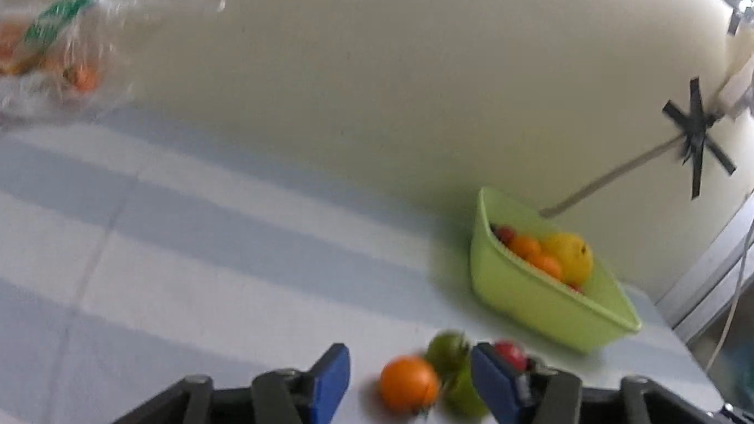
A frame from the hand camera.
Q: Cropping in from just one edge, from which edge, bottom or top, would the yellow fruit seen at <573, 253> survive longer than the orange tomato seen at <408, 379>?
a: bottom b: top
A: a
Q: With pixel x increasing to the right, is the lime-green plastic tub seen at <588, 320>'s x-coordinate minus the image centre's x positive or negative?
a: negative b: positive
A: b
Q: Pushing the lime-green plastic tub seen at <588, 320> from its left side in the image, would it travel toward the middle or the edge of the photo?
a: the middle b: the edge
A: b
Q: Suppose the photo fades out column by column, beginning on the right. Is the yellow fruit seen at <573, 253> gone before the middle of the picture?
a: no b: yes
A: b
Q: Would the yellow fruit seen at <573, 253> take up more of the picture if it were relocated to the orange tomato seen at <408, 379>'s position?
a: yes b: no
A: a
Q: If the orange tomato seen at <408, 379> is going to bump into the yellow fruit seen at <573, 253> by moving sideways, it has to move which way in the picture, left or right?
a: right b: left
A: a
